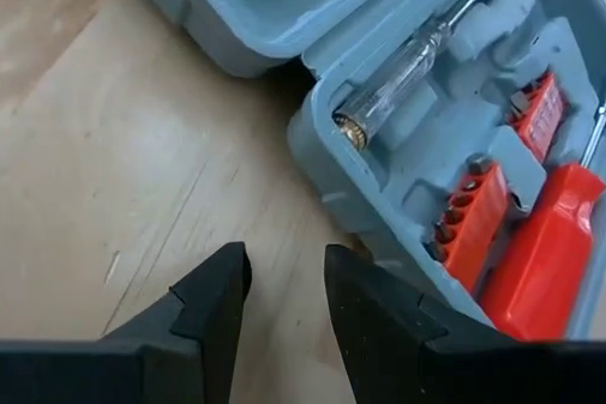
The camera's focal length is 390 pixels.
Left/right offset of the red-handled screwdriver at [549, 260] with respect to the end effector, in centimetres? 8.7 cm right
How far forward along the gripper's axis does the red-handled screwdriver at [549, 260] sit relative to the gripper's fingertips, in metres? approximately 0.012 m
